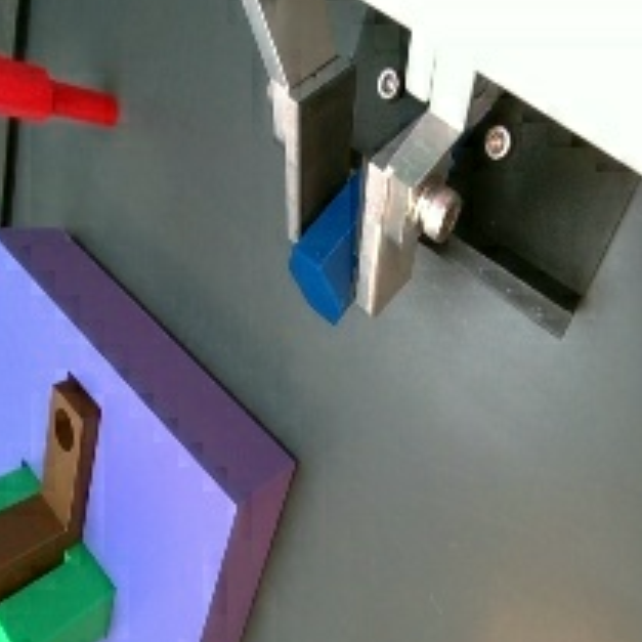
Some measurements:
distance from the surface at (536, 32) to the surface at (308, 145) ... 0.079 meters
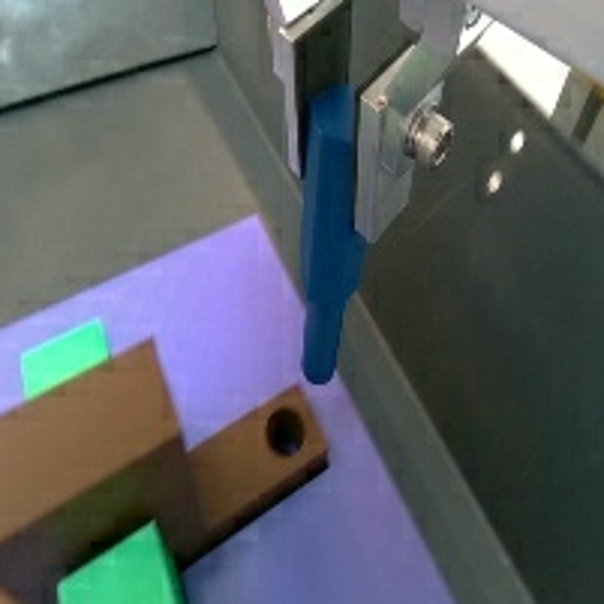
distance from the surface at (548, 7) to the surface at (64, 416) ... 0.147 meters
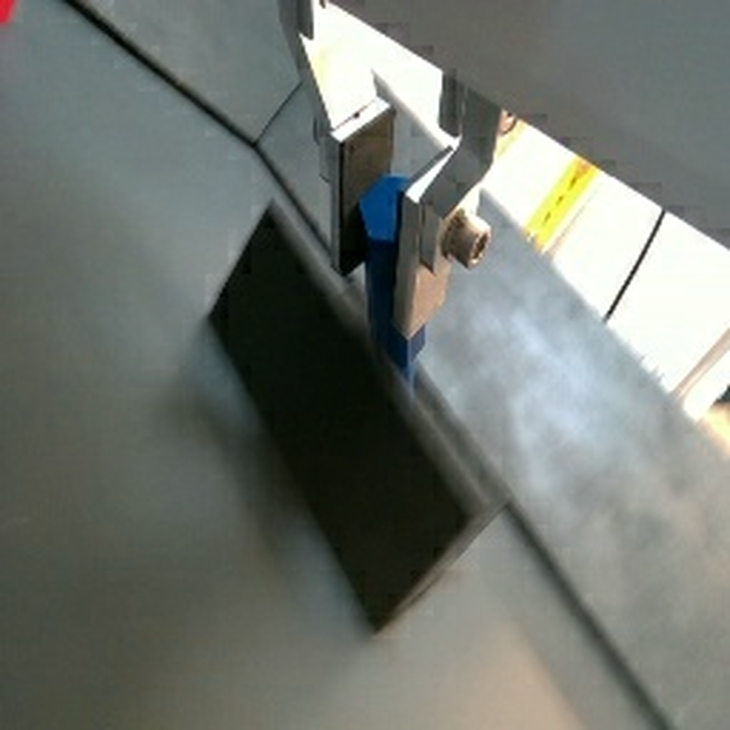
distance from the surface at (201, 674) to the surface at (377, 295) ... 0.094 meters
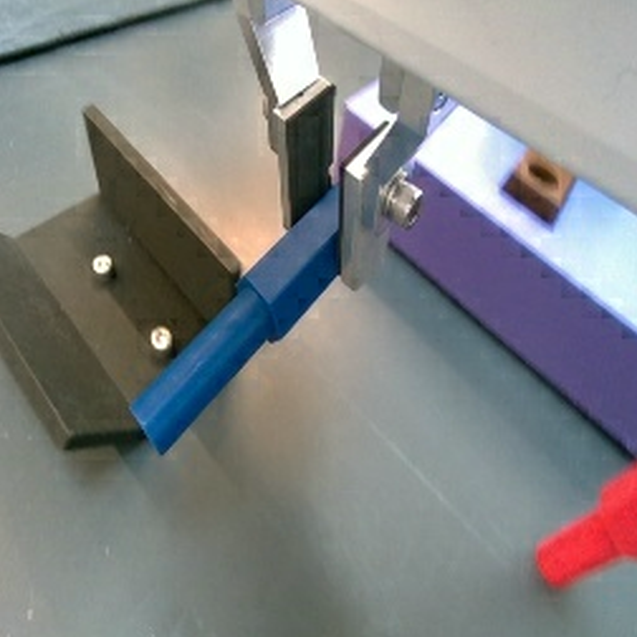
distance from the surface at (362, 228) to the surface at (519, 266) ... 0.133 meters
